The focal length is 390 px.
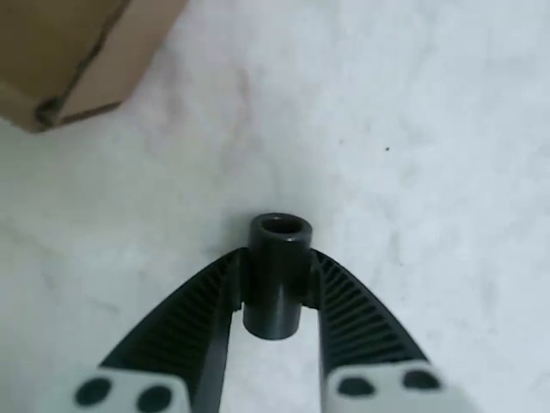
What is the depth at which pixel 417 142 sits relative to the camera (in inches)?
4.67

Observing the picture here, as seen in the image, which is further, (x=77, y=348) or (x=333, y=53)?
(x=77, y=348)

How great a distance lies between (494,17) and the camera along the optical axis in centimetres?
10.6

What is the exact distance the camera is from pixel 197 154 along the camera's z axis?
0.12m

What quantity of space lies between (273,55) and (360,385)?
87 mm

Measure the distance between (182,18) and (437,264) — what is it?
0.11 meters

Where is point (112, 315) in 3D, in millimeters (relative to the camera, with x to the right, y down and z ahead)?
(-63, 40, 143)

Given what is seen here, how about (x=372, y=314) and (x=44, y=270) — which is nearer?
(x=372, y=314)

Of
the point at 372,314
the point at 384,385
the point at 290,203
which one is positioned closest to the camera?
the point at 384,385

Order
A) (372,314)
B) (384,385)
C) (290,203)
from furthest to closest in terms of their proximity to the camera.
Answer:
(290,203) → (372,314) → (384,385)

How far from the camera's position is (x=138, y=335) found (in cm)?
9.0

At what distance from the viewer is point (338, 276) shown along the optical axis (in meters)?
0.11

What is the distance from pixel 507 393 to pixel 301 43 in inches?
6.08

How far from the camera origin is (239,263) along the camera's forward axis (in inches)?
4.72

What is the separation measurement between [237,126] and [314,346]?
0.09m

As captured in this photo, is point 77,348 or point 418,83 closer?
point 418,83

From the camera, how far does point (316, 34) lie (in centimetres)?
10.8

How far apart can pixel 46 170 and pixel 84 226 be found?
0.02 m

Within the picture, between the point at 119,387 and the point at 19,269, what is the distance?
0.09m

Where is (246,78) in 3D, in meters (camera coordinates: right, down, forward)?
(-0.011, -0.037, 0.113)

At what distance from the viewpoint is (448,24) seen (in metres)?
0.11

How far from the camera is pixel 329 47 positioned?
10.9cm

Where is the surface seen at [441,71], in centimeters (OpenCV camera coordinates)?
(4.5, -3.9, 11.1)
